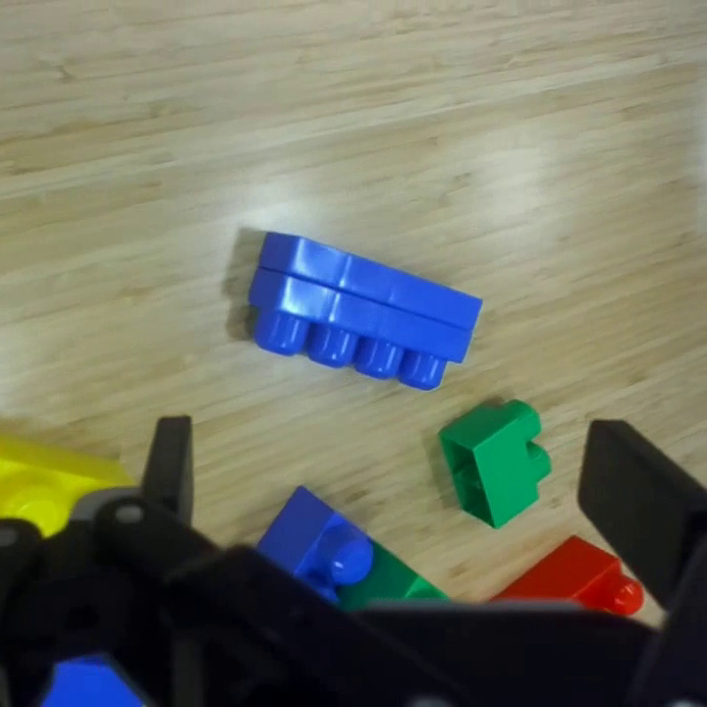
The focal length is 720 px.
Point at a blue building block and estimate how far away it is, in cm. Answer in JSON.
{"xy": [311, 543], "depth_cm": 38.9}
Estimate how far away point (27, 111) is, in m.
0.312
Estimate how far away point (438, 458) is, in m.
0.471
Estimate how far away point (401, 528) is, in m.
0.466
